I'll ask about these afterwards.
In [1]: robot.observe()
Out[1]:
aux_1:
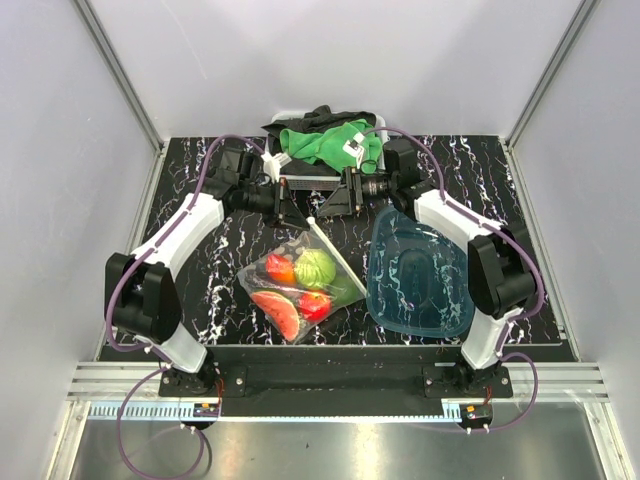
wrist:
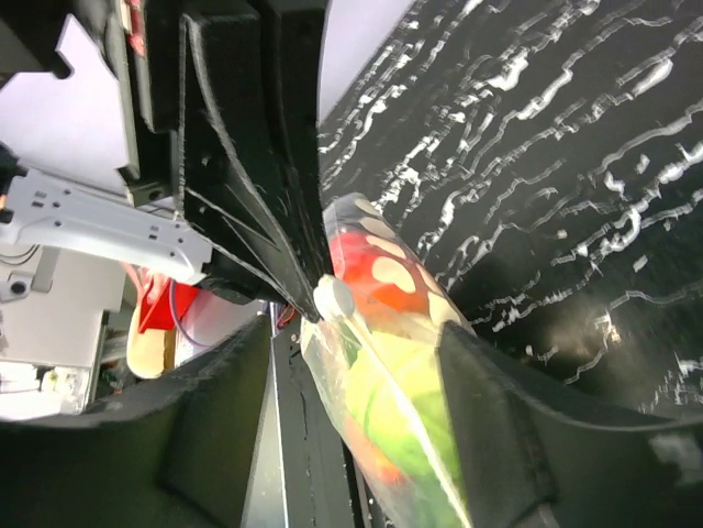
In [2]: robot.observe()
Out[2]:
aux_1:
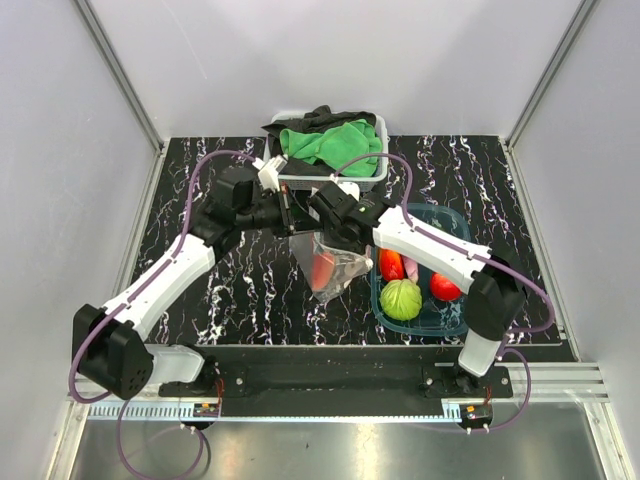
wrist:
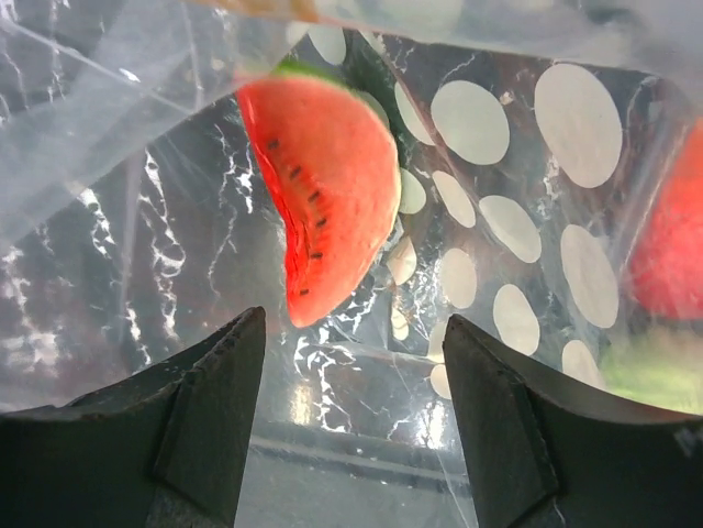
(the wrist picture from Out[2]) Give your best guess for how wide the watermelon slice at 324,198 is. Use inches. 2.7
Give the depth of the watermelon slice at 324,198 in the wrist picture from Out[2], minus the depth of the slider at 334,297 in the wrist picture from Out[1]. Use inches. 1.3
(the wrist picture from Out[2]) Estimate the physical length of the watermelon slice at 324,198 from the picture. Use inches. 4.5
